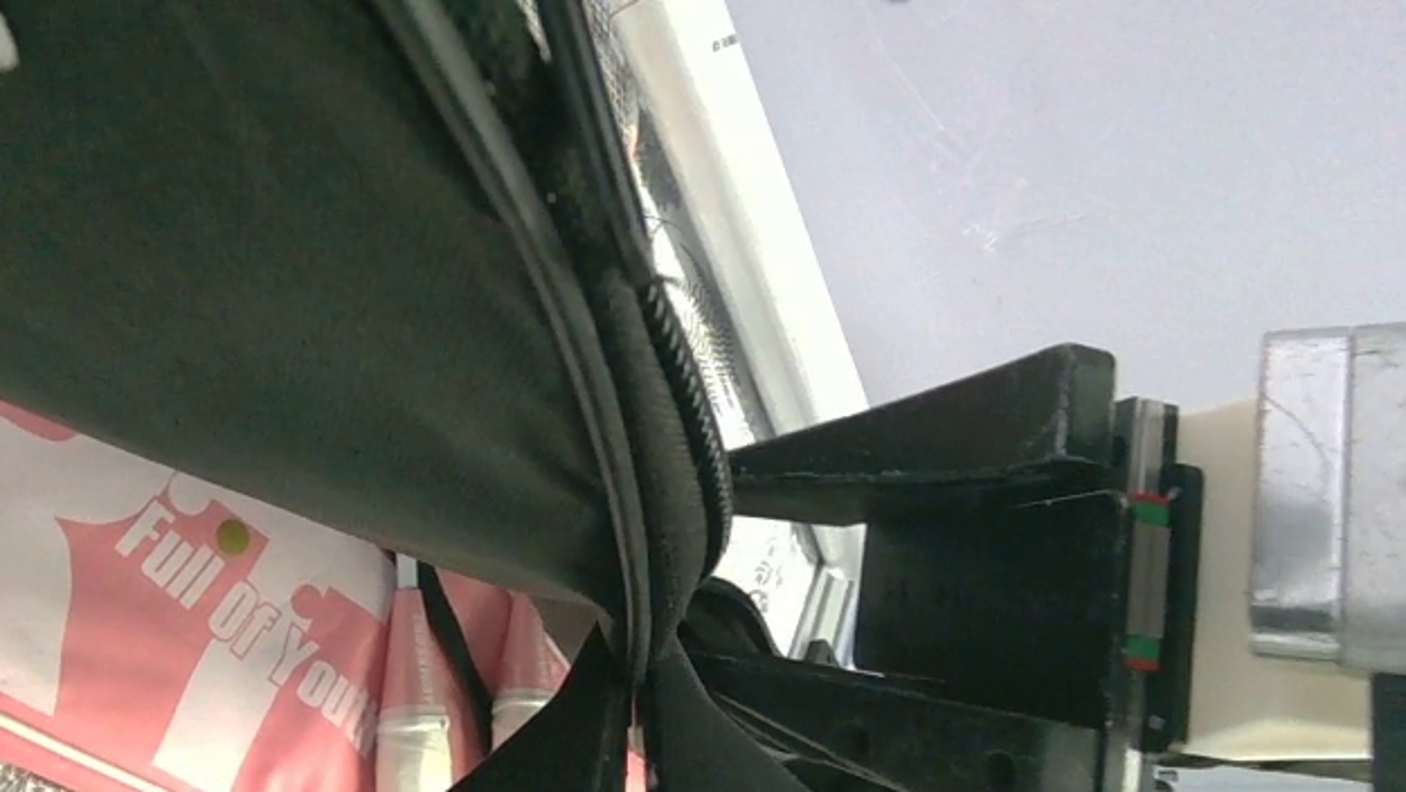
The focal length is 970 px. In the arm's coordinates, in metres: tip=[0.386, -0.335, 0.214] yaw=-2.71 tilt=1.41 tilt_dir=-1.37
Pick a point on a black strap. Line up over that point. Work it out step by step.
Black strap: pixel (446, 624)
Going straight down, the gripper lands at: (26, 751)
Gap right in the image ~ 0.128 m
Gap up in the image ~ 0.065 m
Image right, in the arm's axes = (cos(yaw), sin(yaw)) = (cos(-2.71), sin(-2.71)) = (-0.908, -0.418)
Image up, in the arm's axes = (-sin(yaw), cos(yaw)) = (0.418, -0.908)
Move = gap right * image right + gap up * image up = 0.128 * (-0.908, -0.418) + 0.065 * (0.418, -0.908) = (-0.089, -0.113) m
New position = tip + move = (0.386, -0.335) + (-0.089, -0.113) = (0.297, -0.448) m
Length of the move = sqrt((-0.089)**2 + (-0.113)**2) = 0.144 m
Lined up before moving (within 0.02 m)? 0.144 >= 0.02, so no
